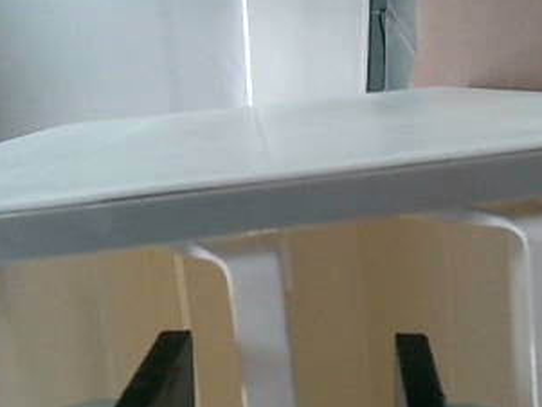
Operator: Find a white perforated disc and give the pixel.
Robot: No white perforated disc visible
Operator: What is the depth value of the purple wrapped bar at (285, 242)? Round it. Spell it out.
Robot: No purple wrapped bar in view
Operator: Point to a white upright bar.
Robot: (263, 359)
